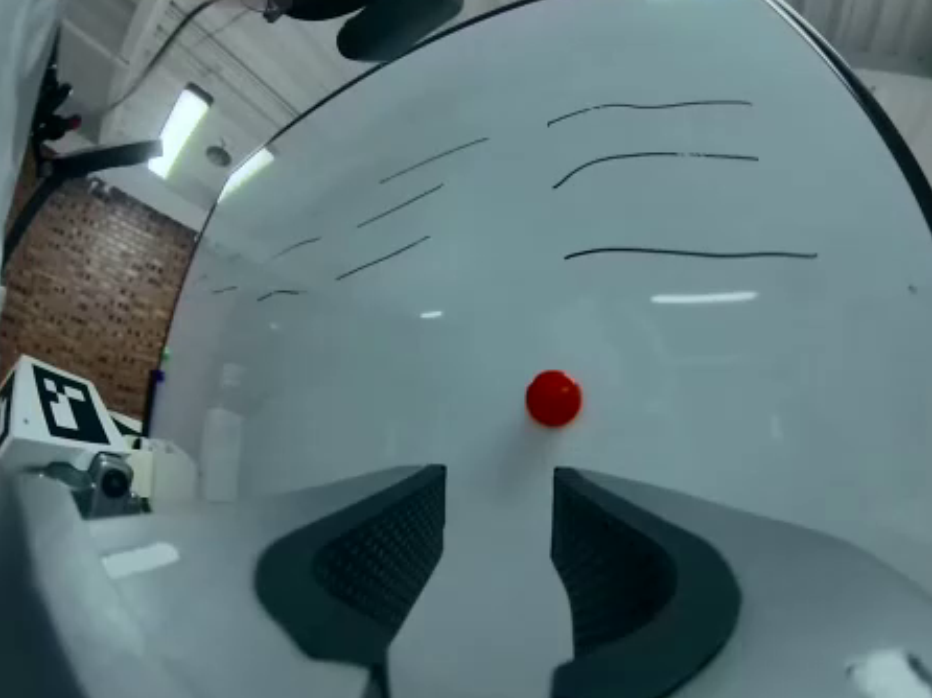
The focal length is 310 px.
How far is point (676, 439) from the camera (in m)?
0.123
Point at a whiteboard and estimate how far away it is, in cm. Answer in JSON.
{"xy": [627, 184], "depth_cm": 17.6}
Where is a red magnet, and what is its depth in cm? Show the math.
Location: (554, 400)
Endpoints: (541, 423), (565, 375)
Apparent size = √((565 - 541)² + (423 - 375)²) = 54 px
Real size ≈ 2.5 cm
Depth = focal length · real size / apparent size = 310 · 2.5 / 54 = 14.4 cm
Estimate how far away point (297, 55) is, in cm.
138.8
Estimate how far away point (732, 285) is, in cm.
13.3
